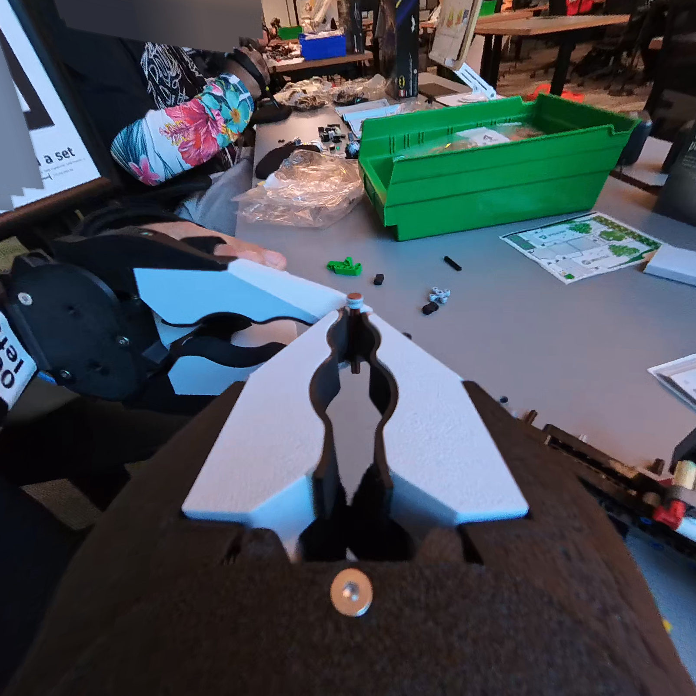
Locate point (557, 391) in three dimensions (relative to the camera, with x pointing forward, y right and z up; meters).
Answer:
(0.260, 0.158, -0.033)

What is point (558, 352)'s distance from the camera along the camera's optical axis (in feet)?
0.941

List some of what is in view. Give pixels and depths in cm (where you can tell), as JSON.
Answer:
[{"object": "green bin", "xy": [482, 177], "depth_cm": 40.3}, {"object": "sticker sheet", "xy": [581, 245], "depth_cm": 39.8}, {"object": "white booklet", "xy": [681, 265], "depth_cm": 33.5}, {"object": "table", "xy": [527, 340], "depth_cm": 30.2}, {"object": "dark brown axle", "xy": [354, 340]}, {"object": "grey bush", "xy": [354, 301]}]

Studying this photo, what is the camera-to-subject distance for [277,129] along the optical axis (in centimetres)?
108.9

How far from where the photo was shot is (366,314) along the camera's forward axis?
12.9 centimetres

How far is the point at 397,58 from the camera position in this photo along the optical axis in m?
1.129

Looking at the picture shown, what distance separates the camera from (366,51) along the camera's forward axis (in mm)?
2265

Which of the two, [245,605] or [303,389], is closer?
[245,605]

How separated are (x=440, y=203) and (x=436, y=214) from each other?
0.58 inches

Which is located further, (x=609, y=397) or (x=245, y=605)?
(x=609, y=397)

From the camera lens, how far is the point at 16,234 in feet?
1.412

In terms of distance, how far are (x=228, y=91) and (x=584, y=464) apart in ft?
3.010

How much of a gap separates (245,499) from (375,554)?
14.9cm

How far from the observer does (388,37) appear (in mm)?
1165

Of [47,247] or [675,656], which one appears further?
[47,247]

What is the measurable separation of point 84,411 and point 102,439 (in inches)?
1.78

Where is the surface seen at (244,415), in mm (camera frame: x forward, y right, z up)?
(85, -25, -17)

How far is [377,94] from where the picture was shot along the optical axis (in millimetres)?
1238
